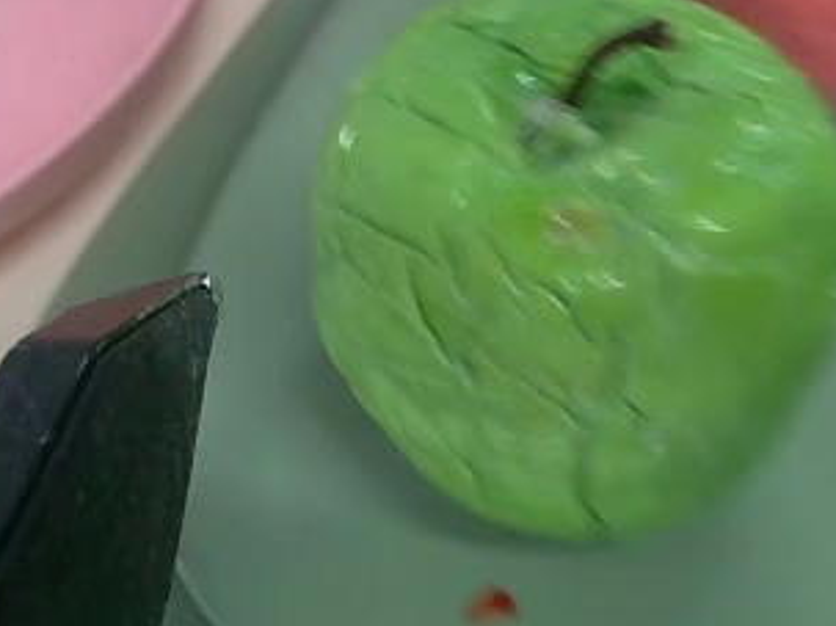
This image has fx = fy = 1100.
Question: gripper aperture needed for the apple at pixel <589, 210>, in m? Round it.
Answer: Around 0.07 meters across.

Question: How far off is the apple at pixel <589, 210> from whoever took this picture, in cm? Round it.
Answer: Around 12 centimeters.

